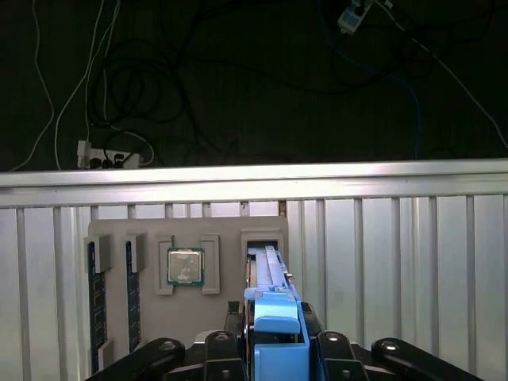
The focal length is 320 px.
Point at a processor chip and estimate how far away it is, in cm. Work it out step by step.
Pixel: (184, 261)
Endpoints: (184, 285), (185, 248)
Span in the image = √((185 - 184)² + (285 - 248)²) = 37 px
True span ≈ 3.7 cm
Depth = focal length · true span / span in the image = 320 · 3.7 / 37 = 32.0 cm
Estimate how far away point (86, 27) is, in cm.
116.3
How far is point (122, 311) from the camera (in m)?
0.324
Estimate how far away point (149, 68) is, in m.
1.156
